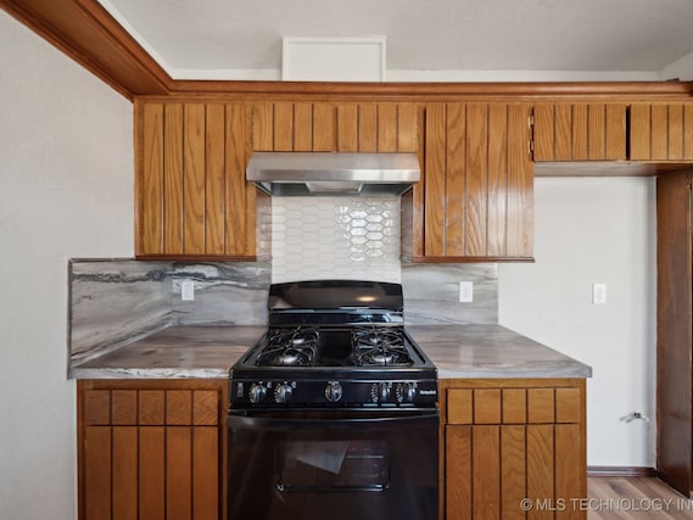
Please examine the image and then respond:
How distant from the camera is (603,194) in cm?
218

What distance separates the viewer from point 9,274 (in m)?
1.10

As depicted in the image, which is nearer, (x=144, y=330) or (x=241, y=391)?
(x=241, y=391)

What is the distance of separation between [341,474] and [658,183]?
243cm

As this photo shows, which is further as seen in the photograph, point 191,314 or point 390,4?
point 191,314

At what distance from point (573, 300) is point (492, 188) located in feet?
3.38

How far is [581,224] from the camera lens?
2.19 metres

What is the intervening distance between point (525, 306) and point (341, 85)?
5.46 ft

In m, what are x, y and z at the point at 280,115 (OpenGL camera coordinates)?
(-0.32, 0.71, -1.75)

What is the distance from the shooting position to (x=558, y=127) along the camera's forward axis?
5.68 ft

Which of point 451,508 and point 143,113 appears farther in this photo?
point 143,113

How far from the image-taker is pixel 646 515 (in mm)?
1889

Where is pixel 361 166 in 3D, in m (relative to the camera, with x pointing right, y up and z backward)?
(0.07, 0.42, -1.62)

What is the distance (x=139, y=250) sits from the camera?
1769mm

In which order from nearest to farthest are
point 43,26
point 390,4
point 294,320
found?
point 43,26, point 390,4, point 294,320

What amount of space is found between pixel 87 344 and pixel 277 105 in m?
1.33

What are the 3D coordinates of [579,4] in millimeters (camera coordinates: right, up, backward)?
(1024, 1126, -1561)

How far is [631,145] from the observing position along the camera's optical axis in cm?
172

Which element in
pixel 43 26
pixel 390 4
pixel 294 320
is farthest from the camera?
pixel 294 320

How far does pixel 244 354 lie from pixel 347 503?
685 mm

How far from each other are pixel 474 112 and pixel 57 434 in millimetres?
2175

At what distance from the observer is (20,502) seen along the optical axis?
114cm

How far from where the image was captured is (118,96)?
1.63 meters
